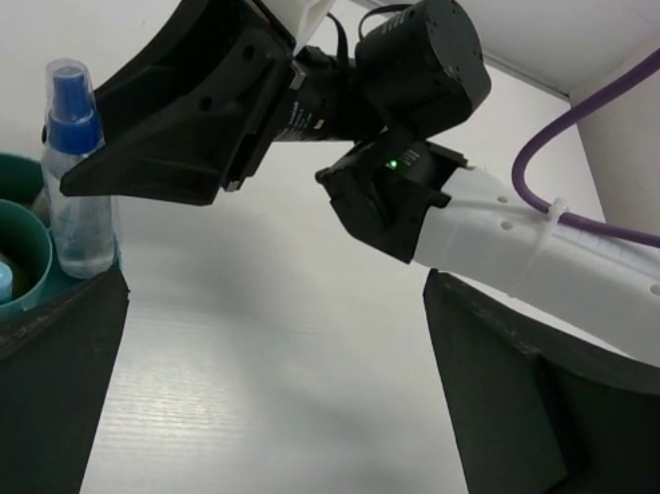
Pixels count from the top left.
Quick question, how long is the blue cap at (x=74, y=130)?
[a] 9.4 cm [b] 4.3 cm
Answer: b
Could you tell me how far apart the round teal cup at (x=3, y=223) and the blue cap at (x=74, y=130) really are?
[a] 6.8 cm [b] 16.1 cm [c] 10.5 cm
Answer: c
